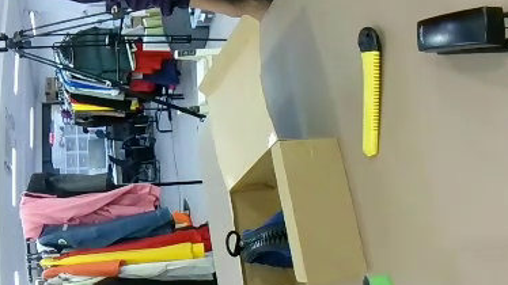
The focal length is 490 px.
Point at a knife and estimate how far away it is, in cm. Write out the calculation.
Position in the image: (368, 92)
Edge pixels: (368, 27), (375, 155)
Span in the image = √((375 − 368)² + (155 − 27)²) = 128 px
Actual span ≈ 14.3 cm
Depth = focal length × actual span / span in the image = 490 × 14.3 / 128 = 54.7 cm
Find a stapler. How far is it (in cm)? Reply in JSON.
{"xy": [476, 29], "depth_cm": 32.0}
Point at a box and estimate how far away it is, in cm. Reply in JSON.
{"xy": [315, 208], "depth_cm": 58.7}
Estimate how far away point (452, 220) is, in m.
0.42
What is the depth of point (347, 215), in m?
0.59
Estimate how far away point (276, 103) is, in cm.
81.9
